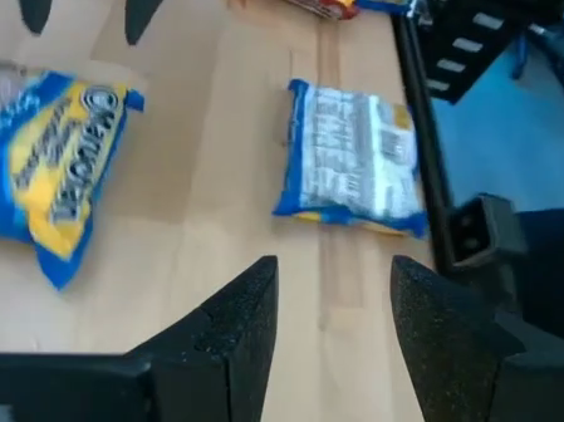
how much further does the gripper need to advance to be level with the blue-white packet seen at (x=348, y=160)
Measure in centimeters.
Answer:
roughly 19.6 cm
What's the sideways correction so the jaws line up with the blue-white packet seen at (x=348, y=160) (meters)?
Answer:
right by 0.029 m
